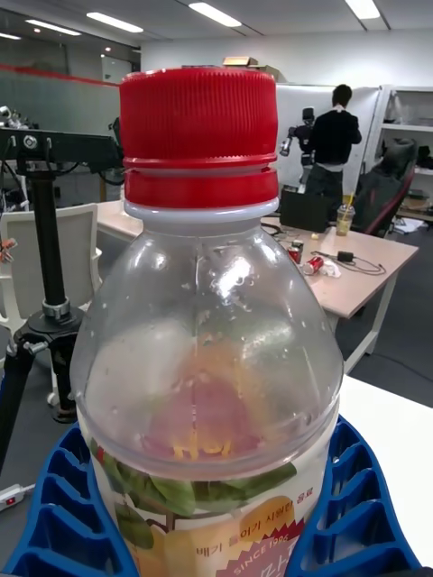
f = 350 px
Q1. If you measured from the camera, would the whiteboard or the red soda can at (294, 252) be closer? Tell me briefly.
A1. The red soda can is closer.

